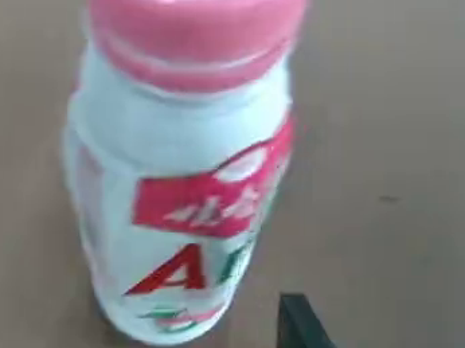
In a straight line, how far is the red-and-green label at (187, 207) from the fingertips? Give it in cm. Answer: About 5.3 cm.
